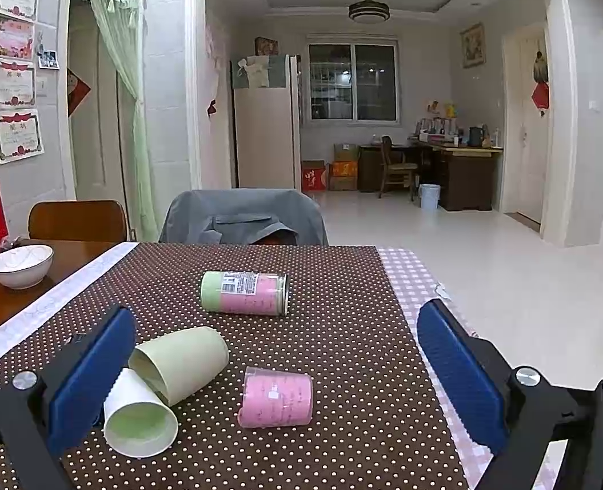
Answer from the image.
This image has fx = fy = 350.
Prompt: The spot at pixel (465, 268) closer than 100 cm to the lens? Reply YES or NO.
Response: NO

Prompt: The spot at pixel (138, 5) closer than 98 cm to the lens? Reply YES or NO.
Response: NO

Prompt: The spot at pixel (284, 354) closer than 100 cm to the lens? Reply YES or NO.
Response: YES

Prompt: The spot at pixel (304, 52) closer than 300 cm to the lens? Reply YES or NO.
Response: NO

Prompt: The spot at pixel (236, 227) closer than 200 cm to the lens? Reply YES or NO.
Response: YES

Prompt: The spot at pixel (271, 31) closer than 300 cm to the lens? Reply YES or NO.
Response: NO

